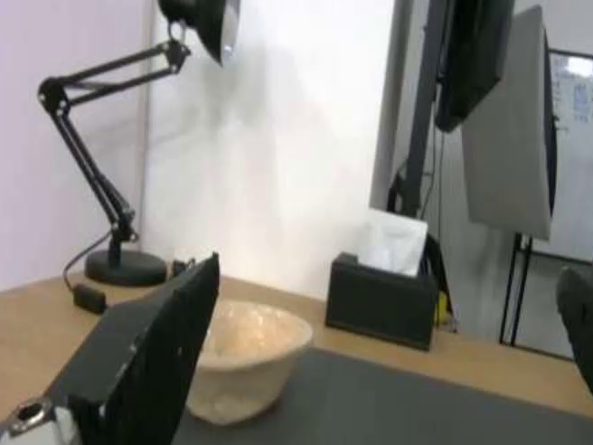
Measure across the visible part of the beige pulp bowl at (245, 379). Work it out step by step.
Real span ≈ 15.8 cm
Endpoints: (232, 423), (269, 305)
Span in the image = sqrt((269 - 232)^2 + (423 - 305)^2) = 124 px
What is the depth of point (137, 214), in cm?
101.8
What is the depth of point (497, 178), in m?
2.02
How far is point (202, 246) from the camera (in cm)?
102.1
